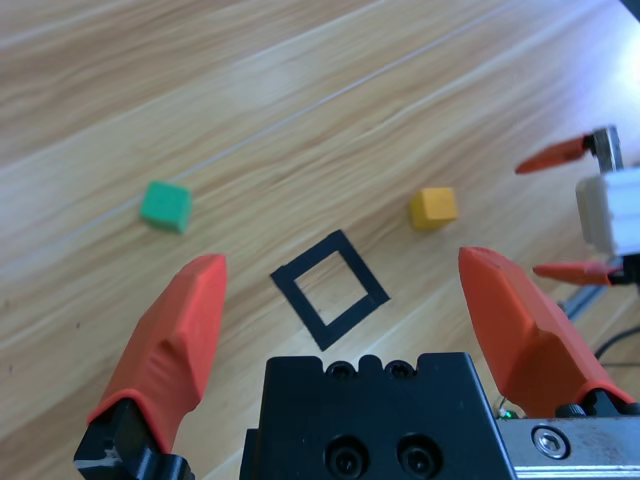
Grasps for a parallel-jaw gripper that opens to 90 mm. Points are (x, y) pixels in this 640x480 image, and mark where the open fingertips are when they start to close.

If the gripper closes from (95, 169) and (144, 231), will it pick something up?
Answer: No

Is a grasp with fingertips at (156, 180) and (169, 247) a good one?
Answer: Yes

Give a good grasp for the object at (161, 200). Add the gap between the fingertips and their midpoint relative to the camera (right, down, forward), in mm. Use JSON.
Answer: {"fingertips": [[164, 246], [184, 182]], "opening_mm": 77, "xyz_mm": [-158, -32, 429]}

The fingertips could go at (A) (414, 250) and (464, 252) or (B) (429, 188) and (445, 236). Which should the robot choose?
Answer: B

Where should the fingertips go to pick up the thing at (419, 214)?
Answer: [[419, 185], [435, 241]]

